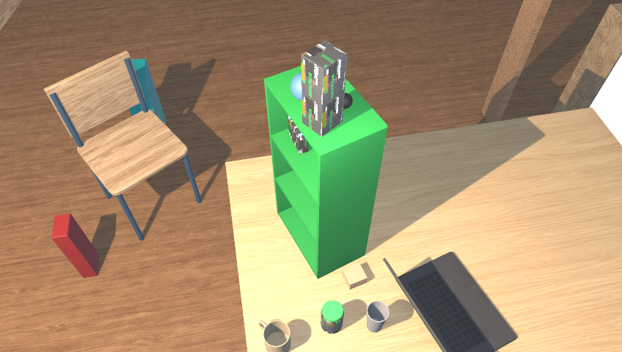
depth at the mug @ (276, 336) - 1.52 meters
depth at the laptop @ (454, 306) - 1.57 meters
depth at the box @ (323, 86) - 1.05 meters
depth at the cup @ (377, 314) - 1.54 meters
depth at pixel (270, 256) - 1.70 meters
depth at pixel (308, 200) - 1.58 meters
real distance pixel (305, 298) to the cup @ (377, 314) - 0.24 meters
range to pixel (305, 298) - 1.60 meters
